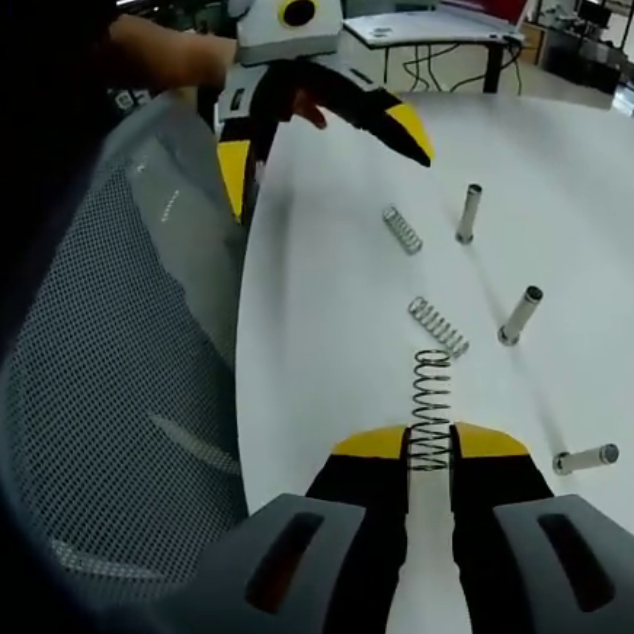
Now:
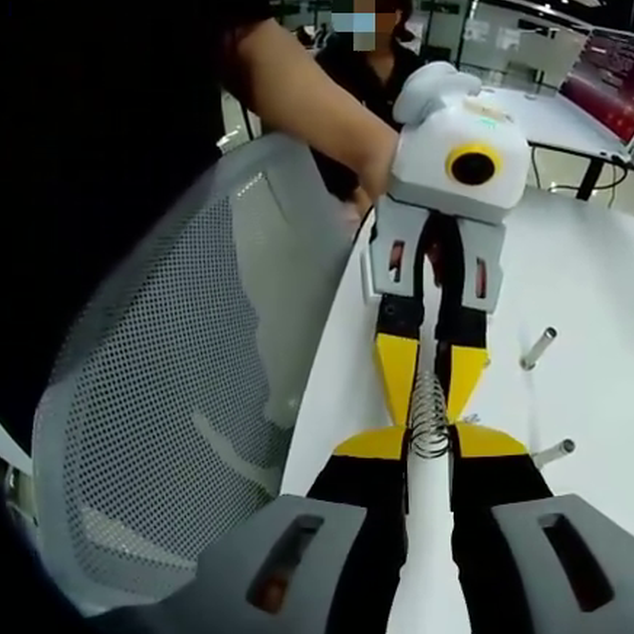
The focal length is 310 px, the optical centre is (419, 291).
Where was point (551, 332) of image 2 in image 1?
[476, 188]
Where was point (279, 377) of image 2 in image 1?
[210, 332]
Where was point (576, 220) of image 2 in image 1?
[487, 111]
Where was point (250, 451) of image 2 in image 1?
[201, 422]
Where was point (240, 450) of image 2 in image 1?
[189, 422]
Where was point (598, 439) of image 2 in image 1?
[572, 298]
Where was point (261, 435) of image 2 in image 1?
[207, 401]
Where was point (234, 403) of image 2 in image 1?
[168, 371]
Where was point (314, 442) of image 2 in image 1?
[257, 386]
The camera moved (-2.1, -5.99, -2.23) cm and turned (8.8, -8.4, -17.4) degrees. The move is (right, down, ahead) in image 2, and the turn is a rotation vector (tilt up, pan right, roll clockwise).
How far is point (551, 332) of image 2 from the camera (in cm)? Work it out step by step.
Match in image 1: (476, 188)
Lens distortion: too large to triangulate
Estimated depth ≈ 25.8 cm
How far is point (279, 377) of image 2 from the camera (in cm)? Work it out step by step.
Match in image 1: (210, 332)
Lens distortion: too large to triangulate
Estimated depth ≈ 25.8 cm
